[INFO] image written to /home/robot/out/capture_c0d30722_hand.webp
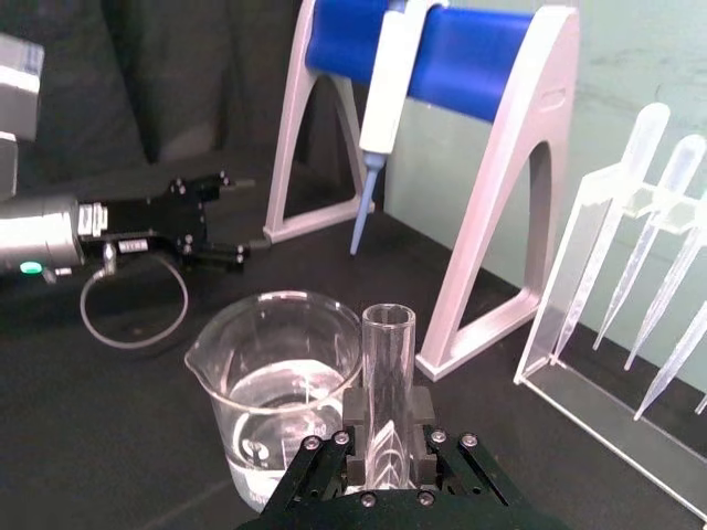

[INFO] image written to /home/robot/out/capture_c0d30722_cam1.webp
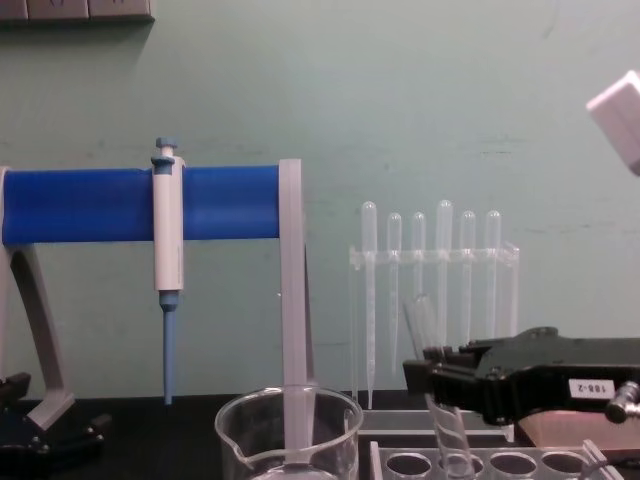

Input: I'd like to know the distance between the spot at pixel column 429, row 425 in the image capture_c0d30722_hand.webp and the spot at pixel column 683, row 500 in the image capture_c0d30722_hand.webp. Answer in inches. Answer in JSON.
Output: {"result_in": 10.3}
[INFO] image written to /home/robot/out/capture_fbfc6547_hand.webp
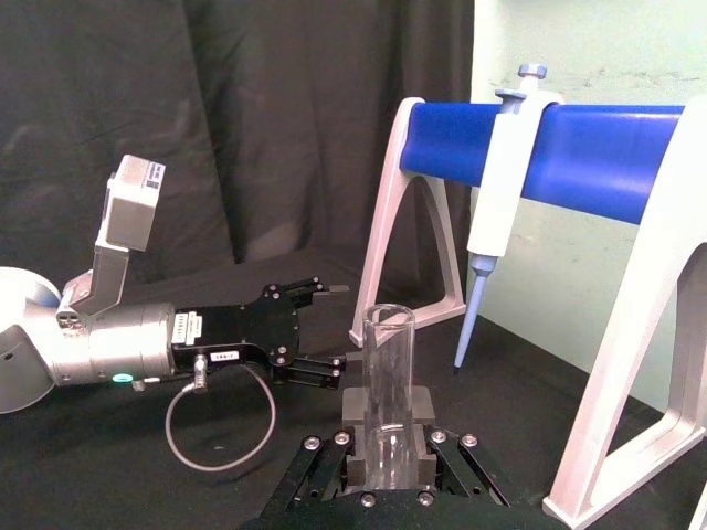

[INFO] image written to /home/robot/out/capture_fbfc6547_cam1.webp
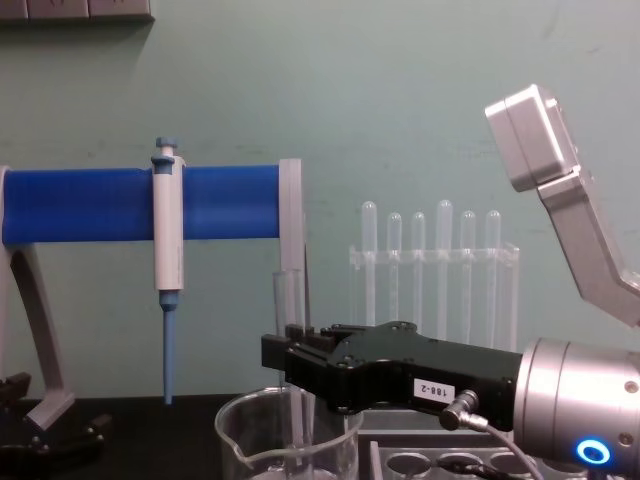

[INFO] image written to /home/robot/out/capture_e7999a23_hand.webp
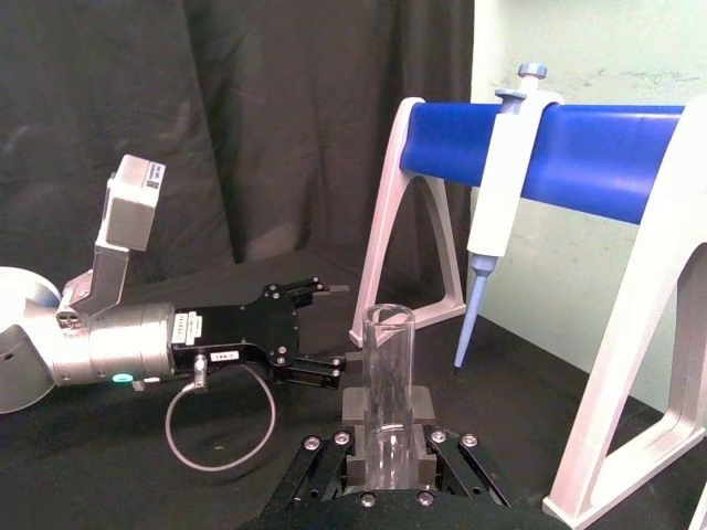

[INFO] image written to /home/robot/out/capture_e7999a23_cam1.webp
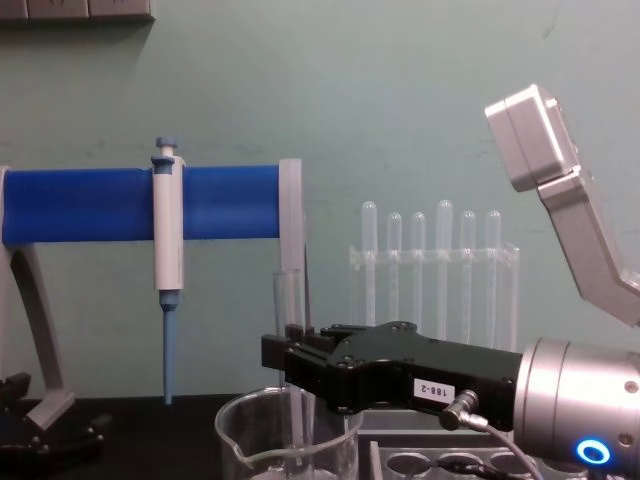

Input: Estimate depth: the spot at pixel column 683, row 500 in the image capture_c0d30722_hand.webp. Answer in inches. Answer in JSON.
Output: {"result_in": 11.3}
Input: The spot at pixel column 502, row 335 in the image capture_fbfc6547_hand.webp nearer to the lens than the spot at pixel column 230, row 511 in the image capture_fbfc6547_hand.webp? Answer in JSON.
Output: {"result": false}
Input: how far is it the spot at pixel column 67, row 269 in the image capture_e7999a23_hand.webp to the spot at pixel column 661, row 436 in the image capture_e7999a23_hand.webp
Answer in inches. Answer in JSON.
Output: {"result_in": 29.9}
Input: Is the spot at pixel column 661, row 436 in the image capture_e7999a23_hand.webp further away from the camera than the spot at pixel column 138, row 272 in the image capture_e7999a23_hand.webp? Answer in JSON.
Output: {"result": false}
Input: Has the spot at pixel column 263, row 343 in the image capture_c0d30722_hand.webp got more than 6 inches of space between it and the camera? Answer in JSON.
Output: {"result": true}
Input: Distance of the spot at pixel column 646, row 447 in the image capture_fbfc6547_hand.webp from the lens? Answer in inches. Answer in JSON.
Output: {"result_in": 13.7}
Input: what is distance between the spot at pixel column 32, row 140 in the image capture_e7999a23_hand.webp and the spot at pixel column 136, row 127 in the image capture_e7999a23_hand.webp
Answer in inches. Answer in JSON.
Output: {"result_in": 5.1}
